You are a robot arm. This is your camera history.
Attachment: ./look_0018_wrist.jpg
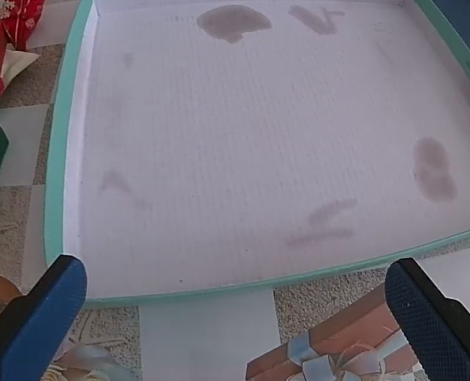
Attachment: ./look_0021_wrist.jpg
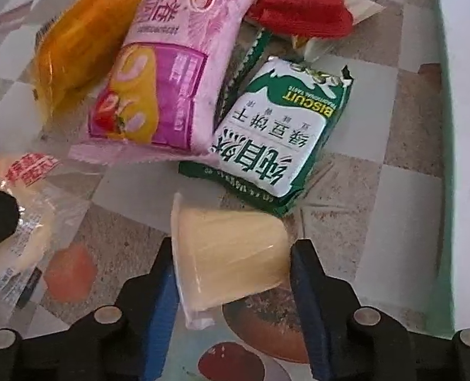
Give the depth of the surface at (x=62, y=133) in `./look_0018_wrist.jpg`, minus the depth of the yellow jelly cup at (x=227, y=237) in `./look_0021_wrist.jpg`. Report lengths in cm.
6.0 centimeters
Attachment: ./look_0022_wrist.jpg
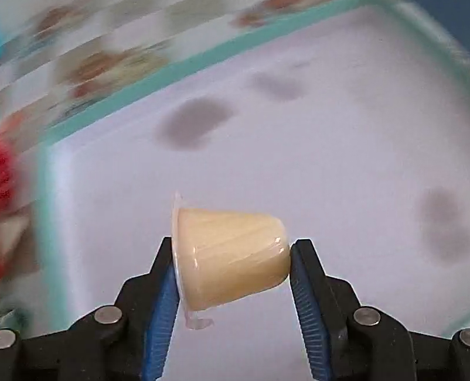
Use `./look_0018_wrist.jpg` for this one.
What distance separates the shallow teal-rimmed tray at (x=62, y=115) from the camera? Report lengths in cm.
~18.0 centimeters
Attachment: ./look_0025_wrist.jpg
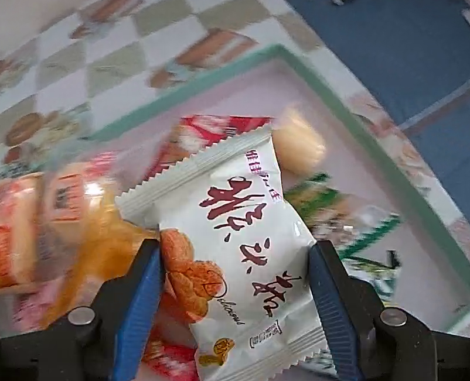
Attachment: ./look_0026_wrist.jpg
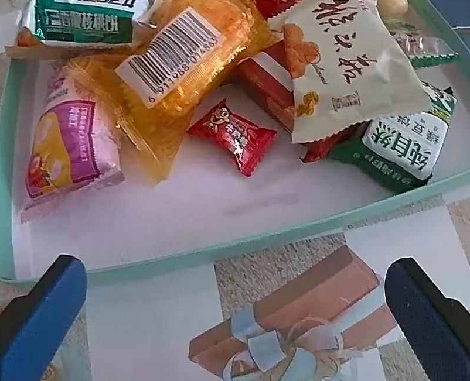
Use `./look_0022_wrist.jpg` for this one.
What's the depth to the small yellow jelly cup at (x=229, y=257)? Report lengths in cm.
~11.4 centimeters
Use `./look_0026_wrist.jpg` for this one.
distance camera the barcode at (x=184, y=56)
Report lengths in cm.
~15.5 centimeters
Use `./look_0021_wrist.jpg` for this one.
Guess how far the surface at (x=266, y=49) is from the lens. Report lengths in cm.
~19.7 centimeters
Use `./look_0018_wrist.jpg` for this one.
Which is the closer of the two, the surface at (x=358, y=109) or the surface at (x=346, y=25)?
The surface at (x=358, y=109)
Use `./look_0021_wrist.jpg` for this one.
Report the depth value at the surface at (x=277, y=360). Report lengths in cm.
~13.3 centimeters
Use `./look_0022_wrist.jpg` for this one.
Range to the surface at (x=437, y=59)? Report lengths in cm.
~22.2 centimeters
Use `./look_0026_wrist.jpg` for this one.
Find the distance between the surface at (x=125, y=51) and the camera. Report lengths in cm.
~16.5 centimeters
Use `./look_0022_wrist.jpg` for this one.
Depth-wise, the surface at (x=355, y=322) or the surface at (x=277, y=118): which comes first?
The surface at (x=355, y=322)
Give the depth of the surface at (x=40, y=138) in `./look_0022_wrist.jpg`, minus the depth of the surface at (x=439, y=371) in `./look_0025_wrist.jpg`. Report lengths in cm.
23.0 centimeters
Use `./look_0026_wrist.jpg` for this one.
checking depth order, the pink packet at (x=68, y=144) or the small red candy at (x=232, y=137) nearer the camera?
The pink packet
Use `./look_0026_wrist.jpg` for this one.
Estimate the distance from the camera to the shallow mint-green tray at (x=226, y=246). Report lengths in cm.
~15.0 centimeters
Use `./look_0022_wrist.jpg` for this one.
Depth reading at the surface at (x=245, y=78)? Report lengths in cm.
~26.6 centimeters
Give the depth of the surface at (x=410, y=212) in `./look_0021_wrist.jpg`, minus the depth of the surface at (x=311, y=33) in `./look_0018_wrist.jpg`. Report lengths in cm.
-11.2 centimeters
